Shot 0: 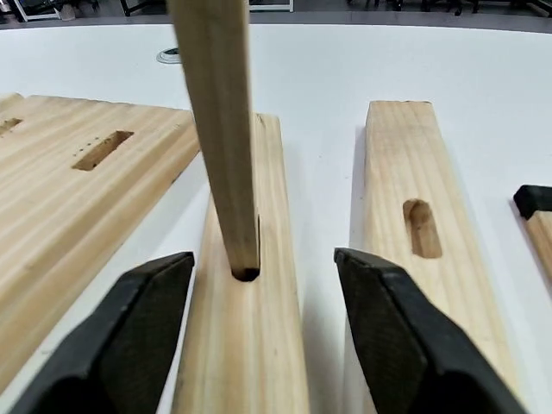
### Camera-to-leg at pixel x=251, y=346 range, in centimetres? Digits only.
8.1

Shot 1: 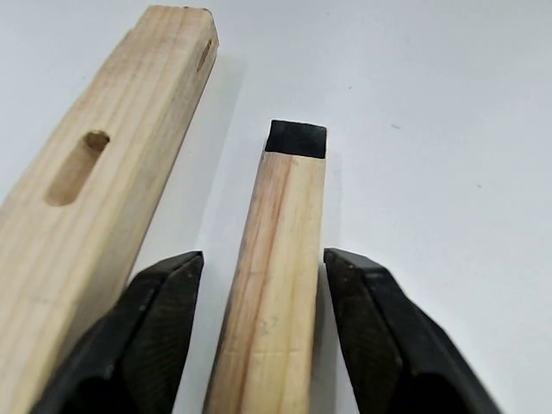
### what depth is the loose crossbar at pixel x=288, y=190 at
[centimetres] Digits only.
9.6

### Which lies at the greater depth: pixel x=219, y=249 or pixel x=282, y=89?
pixel x=282, y=89

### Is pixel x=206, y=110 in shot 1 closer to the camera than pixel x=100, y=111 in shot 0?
Yep.

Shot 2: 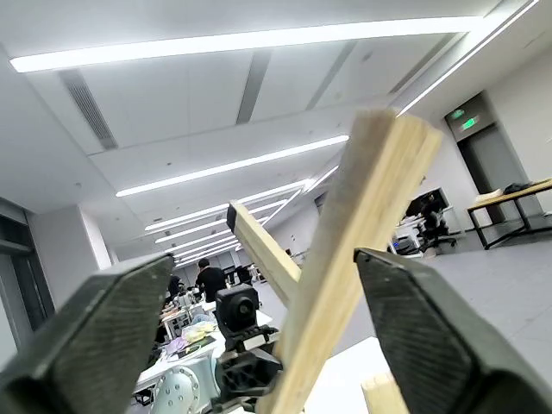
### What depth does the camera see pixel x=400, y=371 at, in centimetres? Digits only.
6.9

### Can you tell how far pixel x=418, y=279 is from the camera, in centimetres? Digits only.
6.6

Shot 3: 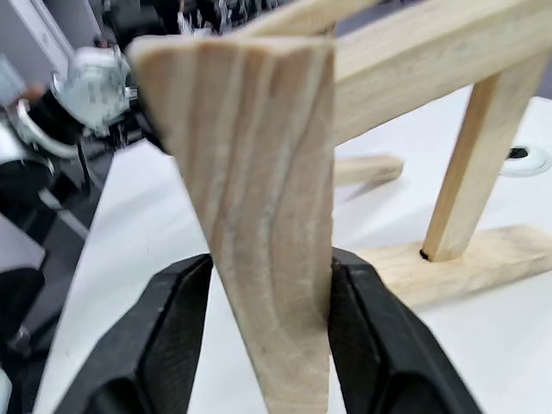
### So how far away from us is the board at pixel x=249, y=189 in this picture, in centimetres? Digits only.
6.4

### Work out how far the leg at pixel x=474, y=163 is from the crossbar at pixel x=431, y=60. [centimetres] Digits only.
7.5

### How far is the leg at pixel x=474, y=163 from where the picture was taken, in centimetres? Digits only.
13.9

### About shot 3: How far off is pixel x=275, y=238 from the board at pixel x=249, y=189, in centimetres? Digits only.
1.5

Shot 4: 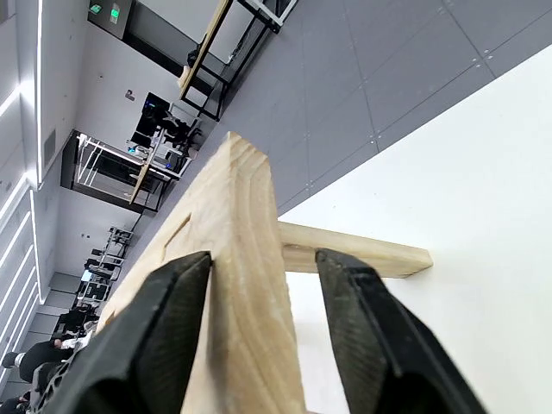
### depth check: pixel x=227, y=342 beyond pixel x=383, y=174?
Nope.

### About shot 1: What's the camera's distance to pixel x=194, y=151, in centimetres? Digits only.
12.1

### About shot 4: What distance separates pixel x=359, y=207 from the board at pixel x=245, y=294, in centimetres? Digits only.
26.1

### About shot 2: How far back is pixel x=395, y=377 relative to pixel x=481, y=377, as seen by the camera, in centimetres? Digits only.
2.5

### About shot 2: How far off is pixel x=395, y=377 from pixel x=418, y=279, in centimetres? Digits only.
2.9

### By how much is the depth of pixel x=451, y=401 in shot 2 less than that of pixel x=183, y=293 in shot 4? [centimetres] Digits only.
2.1

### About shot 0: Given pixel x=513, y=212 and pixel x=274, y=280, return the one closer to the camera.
pixel x=274, y=280

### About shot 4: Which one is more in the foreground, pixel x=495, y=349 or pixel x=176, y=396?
pixel x=176, y=396

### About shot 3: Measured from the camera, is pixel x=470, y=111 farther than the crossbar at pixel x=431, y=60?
Yep.

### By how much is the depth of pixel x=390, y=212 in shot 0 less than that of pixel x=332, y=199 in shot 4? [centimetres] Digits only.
24.1

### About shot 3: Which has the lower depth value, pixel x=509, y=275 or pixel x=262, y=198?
pixel x=262, y=198

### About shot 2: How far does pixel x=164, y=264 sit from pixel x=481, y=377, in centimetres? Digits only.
8.7

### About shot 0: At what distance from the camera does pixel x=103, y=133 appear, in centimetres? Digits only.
14.9

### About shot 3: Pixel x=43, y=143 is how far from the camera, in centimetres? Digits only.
28.5

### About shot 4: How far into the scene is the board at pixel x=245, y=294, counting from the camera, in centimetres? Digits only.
8.3

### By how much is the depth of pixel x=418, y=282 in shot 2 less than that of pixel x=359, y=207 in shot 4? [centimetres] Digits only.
24.8

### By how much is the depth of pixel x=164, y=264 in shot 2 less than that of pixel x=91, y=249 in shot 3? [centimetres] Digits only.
33.8

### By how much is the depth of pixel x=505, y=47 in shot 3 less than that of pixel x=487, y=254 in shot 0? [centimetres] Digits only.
2.2

